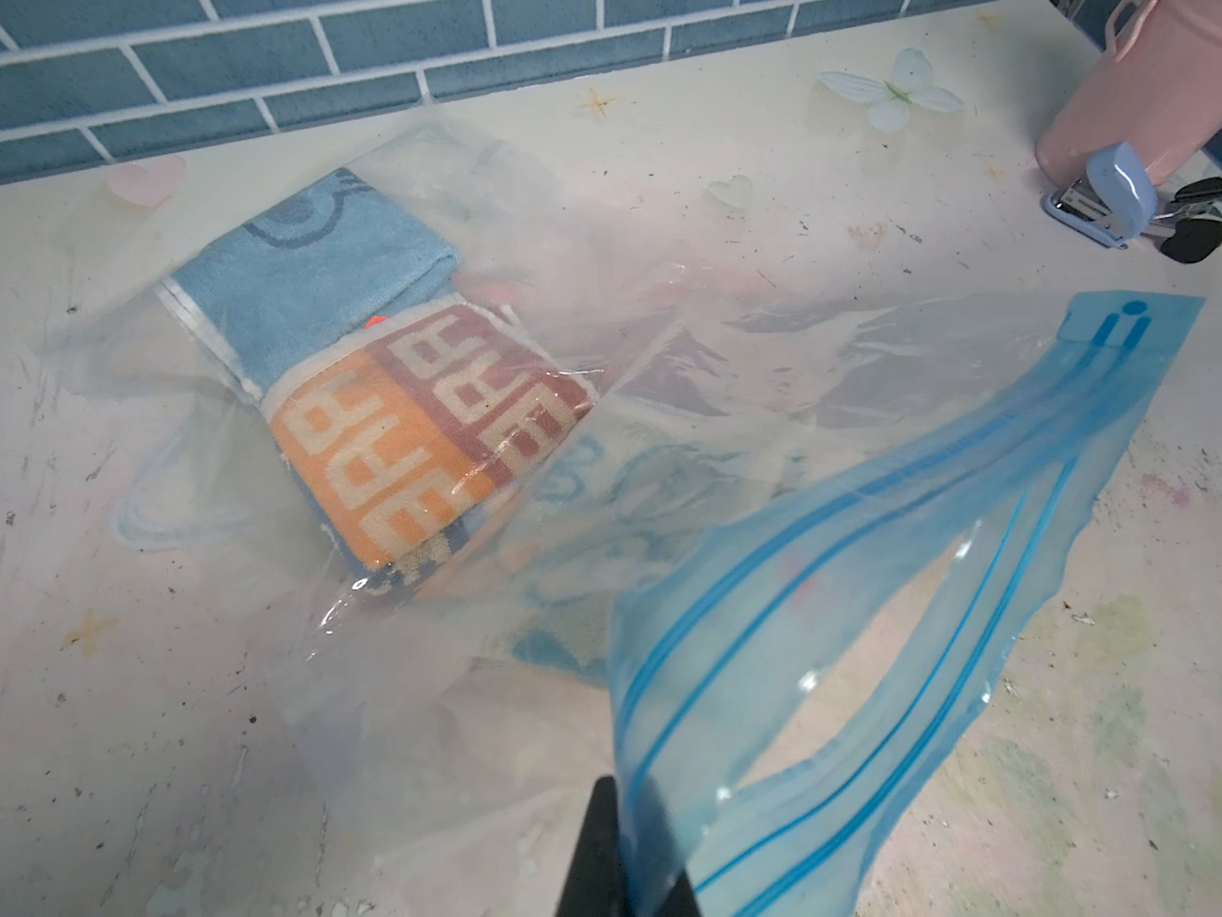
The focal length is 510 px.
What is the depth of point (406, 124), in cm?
38.6
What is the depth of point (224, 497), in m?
0.28
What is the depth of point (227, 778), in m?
0.23
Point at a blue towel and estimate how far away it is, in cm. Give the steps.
Pixel: (332, 259)
Edges: (202, 341), (412, 217)
Size in pixels = √((412 − 202)² + (341 − 217)²) = 244 px
Real size ≈ 14.4 cm
Depth = focal length × real size / size in pixels = 510 × 14.4 / 244 = 30.1 cm
